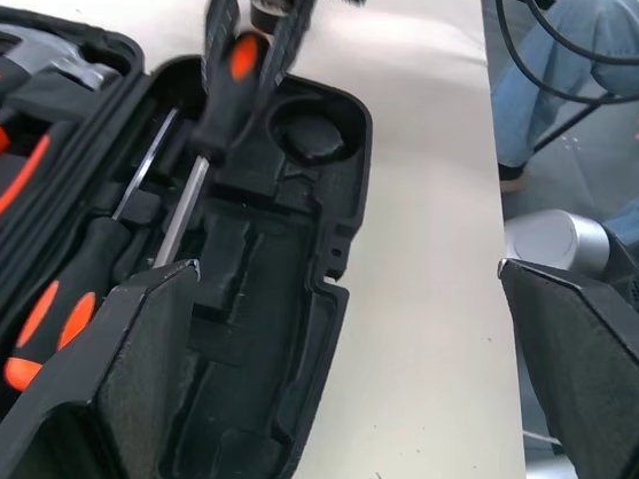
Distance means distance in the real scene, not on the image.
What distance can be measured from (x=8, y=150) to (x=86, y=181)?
0.187 feet

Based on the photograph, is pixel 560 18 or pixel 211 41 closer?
pixel 211 41

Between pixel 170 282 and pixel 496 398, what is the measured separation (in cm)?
18.8

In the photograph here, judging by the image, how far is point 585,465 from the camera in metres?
0.073

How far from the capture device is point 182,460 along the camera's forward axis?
0.175 meters

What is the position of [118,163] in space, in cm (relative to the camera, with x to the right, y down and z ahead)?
(-10.6, -4.0, 23.9)

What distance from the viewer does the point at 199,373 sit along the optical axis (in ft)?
0.637

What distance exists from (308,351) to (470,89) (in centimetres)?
26.0

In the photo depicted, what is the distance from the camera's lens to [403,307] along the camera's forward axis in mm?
239

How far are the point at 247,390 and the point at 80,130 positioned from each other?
0.161m

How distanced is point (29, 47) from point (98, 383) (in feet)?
0.978

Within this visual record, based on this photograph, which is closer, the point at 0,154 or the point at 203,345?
the point at 203,345

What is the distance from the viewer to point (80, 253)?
20.4 centimetres

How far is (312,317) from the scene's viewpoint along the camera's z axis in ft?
0.658

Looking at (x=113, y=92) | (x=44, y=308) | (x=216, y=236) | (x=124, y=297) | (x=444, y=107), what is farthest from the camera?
(x=444, y=107)

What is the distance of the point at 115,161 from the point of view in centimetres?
23.9

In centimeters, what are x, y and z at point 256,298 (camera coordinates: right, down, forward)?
(-3.1, 2.9, 22.0)

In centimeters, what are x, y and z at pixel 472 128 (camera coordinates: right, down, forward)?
(10.9, -7.9, 32.8)

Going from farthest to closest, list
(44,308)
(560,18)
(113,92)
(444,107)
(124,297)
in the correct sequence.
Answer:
(560,18) → (444,107) → (113,92) → (44,308) → (124,297)

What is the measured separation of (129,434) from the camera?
0.216 ft

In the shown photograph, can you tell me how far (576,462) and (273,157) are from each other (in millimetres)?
208

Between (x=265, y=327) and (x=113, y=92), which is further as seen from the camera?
(x=113, y=92)

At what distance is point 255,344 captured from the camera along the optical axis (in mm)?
207
